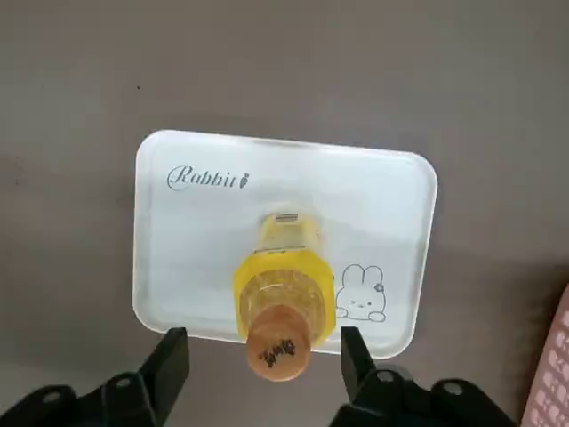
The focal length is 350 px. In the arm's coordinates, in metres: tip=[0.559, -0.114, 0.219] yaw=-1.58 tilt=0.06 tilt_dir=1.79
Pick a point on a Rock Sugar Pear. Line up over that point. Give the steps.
Rock Sugar Pear: pixel (284, 298)
Spot straight below the gripper: (266, 335)
Error right in the image ≈ 0.007 m
Error up in the image ≈ 0.011 m
Image right, in the arm's axes = (cos(yaw), sin(yaw)) = (cos(-1.58), sin(-1.58)) = (-0.009, -1.000)
Image up, in the arm's axes = (-sin(yaw), cos(yaw)) = (1.000, -0.009)
Move = error right × image right + error up × image up = 0.007 × (-0.009, -1.000) + 0.011 × (1.000, -0.009) = (0.011, -0.007) m
New position = tip + move = (0.559, -0.114) + (0.011, -0.007) = (0.570, -0.121) m
Length of the move = √(0.011² + (-0.007)²) = 0.013 m
Lined up before moving (within 0.02 m)? 0.013 < 0.02, so yes
